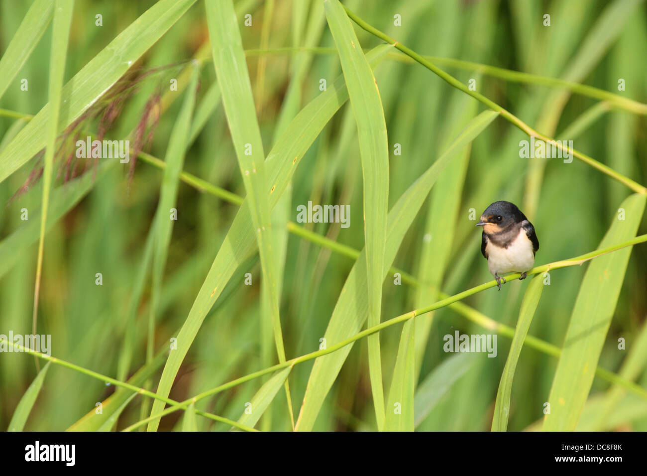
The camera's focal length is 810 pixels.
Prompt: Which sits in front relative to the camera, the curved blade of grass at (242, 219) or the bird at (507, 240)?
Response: The curved blade of grass.

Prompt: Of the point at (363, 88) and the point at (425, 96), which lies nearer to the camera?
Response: The point at (363, 88).

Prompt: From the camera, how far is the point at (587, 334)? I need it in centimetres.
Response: 67.1 cm.

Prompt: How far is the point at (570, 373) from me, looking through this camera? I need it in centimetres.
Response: 66.8 cm.

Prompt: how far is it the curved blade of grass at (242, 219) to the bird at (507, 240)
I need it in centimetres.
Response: 29.4 cm.

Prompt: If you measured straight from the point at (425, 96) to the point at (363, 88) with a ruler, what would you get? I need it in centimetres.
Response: 31.4 cm.

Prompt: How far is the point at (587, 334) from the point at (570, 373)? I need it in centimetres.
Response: 3.5 cm.

